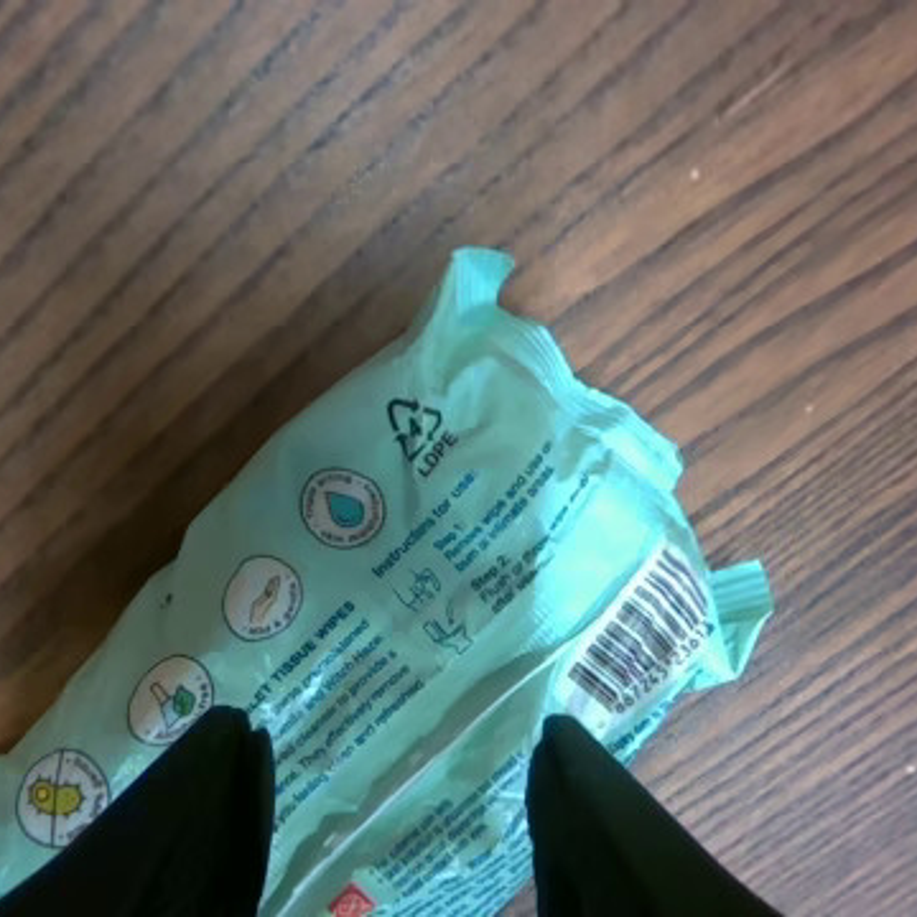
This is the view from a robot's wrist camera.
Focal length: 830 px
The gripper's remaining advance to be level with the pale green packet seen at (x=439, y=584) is 2.3 cm.
